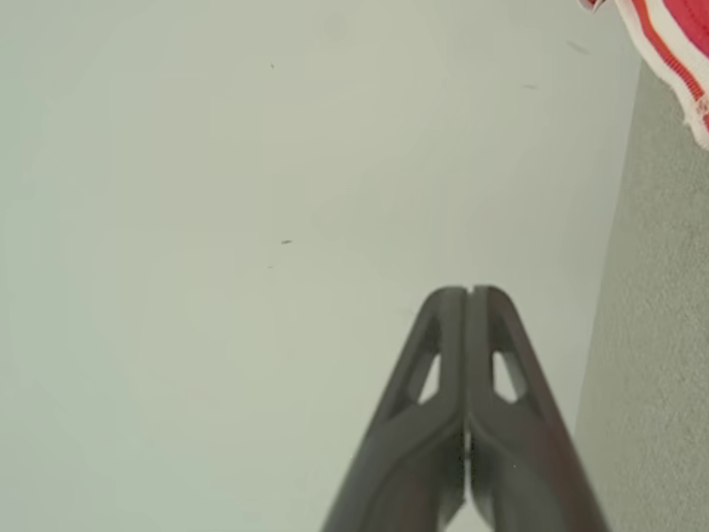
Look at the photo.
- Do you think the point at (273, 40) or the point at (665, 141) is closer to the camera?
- the point at (665, 141)
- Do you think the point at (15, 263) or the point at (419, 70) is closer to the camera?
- the point at (419, 70)
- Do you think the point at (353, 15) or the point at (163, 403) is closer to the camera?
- the point at (353, 15)
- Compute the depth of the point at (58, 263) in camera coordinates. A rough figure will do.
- 67 cm
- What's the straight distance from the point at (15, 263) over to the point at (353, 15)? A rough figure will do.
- 36 cm
